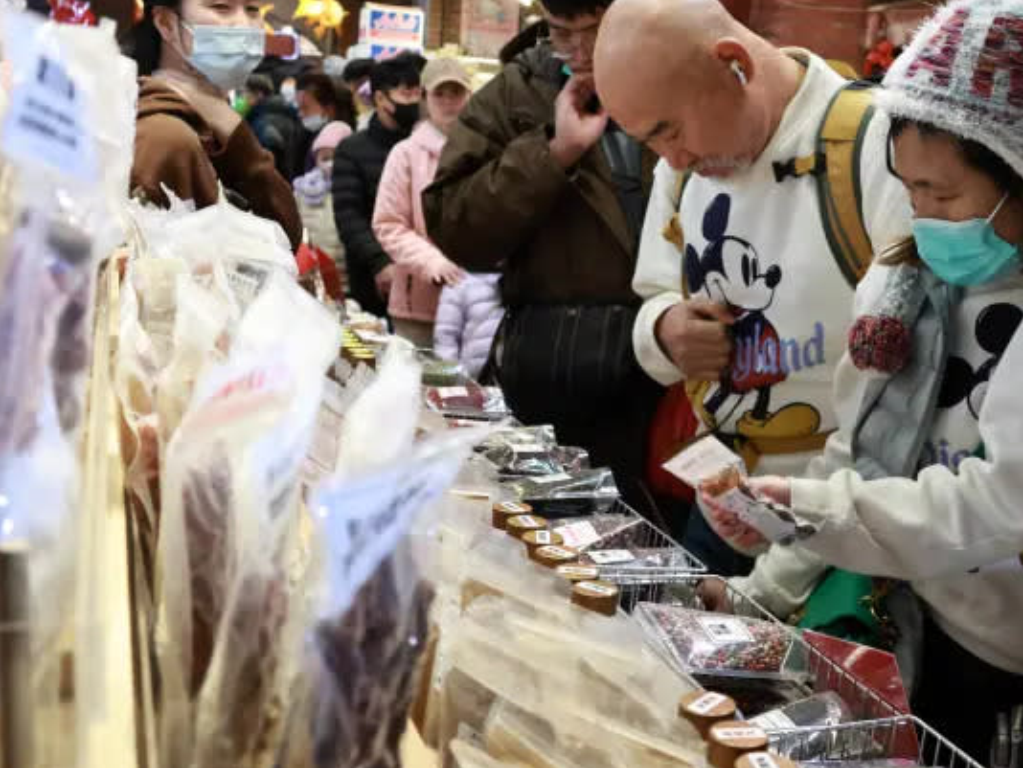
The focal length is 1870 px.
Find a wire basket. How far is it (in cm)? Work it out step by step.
Location: (822, 667)
Edge pixels: (727, 590), (912, 745)
Span in pixels = √((912 − 727)² + (745 − 590)²) = 241 px
Actual span ≈ 22.6 cm
Depth = focal length × actual span ÷ span in pixels = 1870 × 22.6 ÷ 241 = 175.4 cm
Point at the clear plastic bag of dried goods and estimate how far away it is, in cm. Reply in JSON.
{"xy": [238, 558], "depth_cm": 112.6}
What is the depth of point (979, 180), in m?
2.09
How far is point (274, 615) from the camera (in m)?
1.14
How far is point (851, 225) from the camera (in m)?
2.40
